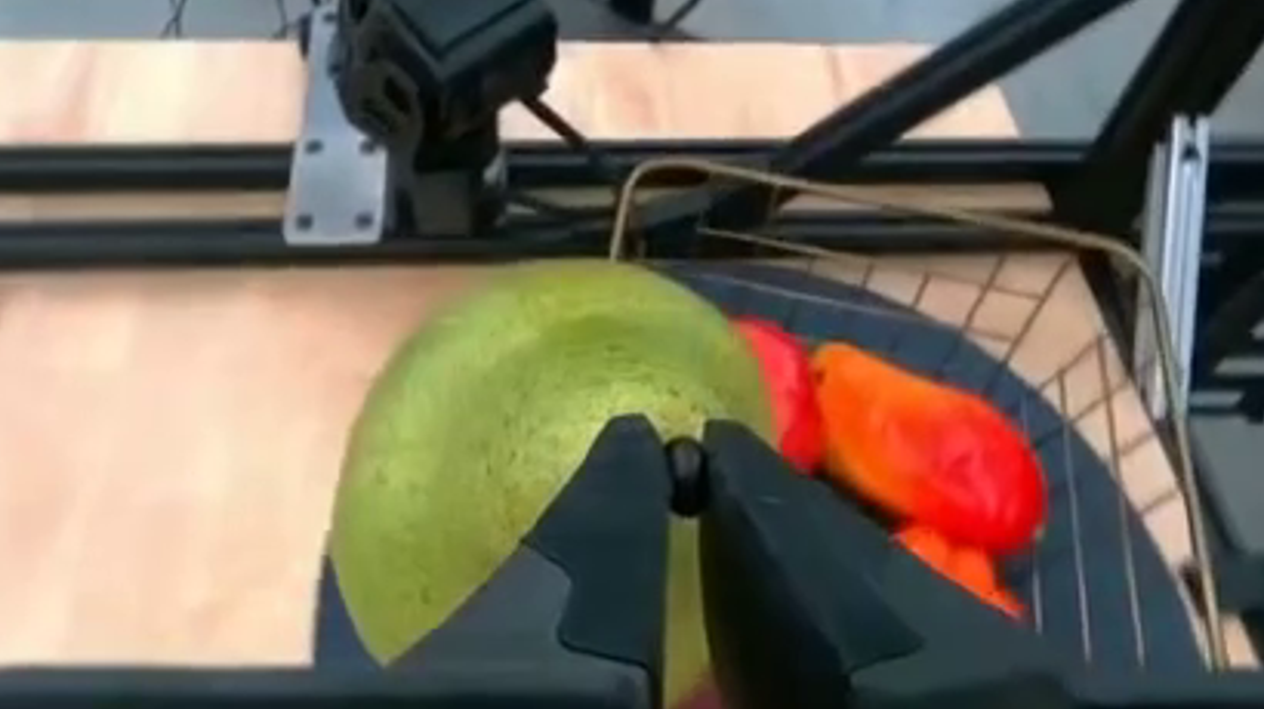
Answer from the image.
1. Suppose a depth sensor's output is colored so far things are bright and near things are dark. Which of the pepper seen at (932,454) or the green pear seen at (581,343) shows up brighter?
1: the pepper 2: the green pear
1
2. To line the pepper seen at (932,454) up vertically with the green pear seen at (581,343) in the picture, must the pepper seen at (932,454) slide to the left?
1: yes 2: no
1
3. To tow the pepper seen at (932,454) toward the nearer side edge of the picture, do you pull it left?
1: no 2: yes
1
4. In a coordinate system for this image where y increases upward, would the green pear seen at (581,343) get a lower y value than the pepper seen at (932,454)?
1: yes 2: no
2
5. Suppose someone insists the green pear seen at (581,343) is not closer to the camera than the pepper seen at (932,454). Are they wrong or right?
1: right 2: wrong
2
